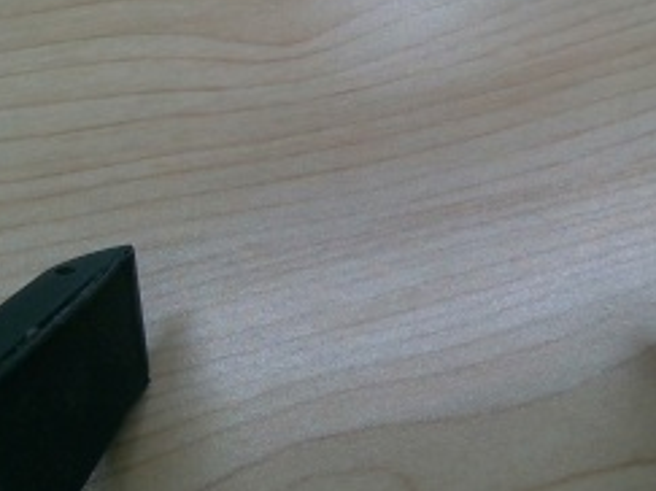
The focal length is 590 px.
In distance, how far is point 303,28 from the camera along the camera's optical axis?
0.440 ft

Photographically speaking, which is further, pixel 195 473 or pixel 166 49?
pixel 166 49

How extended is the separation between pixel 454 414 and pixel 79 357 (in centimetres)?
5.8

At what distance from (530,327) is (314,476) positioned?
4.5 centimetres

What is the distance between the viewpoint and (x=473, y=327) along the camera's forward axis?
0.102 m

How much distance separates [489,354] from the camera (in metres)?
0.100

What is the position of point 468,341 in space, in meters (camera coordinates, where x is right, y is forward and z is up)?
(0.025, 0.101, -0.017)

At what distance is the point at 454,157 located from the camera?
0.117m

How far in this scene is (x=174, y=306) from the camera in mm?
108

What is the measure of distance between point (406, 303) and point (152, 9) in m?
0.092

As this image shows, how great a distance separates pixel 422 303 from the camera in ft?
0.344

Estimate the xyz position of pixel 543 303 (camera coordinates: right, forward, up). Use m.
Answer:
(0.039, 0.103, -0.010)

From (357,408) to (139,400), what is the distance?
3.7cm

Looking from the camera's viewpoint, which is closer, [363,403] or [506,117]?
[363,403]

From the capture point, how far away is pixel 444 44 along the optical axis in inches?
5.11

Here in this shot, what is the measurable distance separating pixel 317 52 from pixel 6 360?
9.3cm

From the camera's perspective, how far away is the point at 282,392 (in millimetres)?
100

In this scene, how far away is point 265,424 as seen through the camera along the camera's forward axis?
0.098 metres

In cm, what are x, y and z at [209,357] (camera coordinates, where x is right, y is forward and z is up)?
(-2.0, 10.4, -1.9)

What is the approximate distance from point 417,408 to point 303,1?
9.6cm

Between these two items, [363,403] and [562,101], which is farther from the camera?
[562,101]
